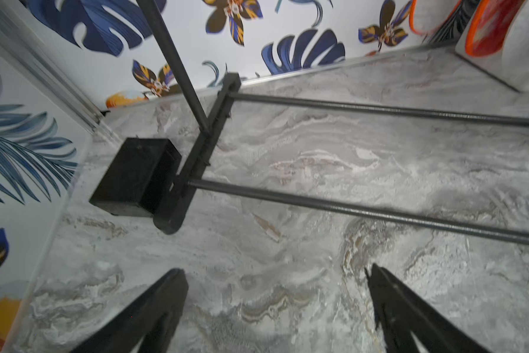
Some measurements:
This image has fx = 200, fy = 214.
How far must I push the gripper forward so the fingertips line up with the black block near [134, 183]? A rough figure will do. Spell it out. One hundred fifty-nine millimetres
Figure out whether the black block near [134, 183] lies left or right of the hand. Left
